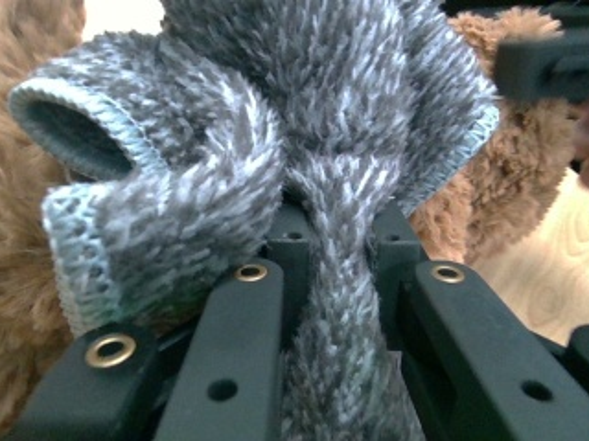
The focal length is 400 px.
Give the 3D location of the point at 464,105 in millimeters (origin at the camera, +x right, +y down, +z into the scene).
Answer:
(45, -30, 104)

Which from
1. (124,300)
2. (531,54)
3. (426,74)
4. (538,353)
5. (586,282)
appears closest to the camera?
(538,353)

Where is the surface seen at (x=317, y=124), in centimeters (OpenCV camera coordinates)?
(0.5, -2.2, 9.0)

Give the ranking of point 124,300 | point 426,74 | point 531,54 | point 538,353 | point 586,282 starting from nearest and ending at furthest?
point 538,353 → point 124,300 → point 426,74 → point 531,54 → point 586,282

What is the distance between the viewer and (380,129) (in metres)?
0.091

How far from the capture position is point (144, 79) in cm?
8.9

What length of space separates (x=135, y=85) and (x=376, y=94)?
53mm

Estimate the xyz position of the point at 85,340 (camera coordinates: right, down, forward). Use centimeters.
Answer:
(-3.2, 1.9, 6.1)

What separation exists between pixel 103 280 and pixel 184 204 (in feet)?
0.086

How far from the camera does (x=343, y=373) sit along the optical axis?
0.250 ft

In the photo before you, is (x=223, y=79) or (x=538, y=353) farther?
(x=223, y=79)

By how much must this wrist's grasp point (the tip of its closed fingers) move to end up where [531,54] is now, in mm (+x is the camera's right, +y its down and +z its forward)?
(88, -62, 49)

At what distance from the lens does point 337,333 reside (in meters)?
0.077

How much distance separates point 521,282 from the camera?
10.48 inches

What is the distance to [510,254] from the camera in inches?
11.06

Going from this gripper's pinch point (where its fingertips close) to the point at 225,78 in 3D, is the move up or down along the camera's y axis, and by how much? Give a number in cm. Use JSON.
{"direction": "up", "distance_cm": 2.7}

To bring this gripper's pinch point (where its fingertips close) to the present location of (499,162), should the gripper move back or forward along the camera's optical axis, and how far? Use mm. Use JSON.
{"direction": "forward", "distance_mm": 92}

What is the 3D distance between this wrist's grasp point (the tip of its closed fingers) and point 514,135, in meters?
0.139

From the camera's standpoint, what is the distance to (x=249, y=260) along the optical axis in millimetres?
81

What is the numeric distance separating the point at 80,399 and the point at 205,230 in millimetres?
33

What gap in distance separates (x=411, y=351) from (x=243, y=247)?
0.127 ft

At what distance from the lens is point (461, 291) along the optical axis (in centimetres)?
6.9

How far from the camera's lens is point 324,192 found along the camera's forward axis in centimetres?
8.8

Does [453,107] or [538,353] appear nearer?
[538,353]

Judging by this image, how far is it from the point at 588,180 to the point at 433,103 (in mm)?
162

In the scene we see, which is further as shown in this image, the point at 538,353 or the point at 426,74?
the point at 426,74

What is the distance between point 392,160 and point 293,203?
26 mm
